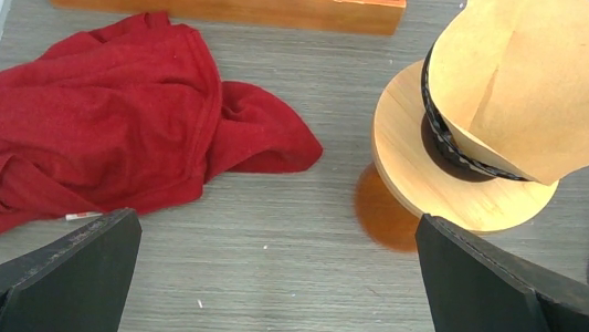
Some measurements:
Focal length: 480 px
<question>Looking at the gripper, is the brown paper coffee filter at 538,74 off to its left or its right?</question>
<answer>Right</answer>
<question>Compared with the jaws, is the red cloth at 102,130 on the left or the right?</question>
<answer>Left</answer>
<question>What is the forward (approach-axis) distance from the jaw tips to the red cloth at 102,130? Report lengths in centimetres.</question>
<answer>18.3 centimetres</answer>
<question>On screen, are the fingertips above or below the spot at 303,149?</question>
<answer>Below</answer>
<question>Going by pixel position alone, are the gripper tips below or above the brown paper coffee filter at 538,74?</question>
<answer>Below</answer>
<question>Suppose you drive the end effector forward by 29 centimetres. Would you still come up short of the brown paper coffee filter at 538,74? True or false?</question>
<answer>False</answer>
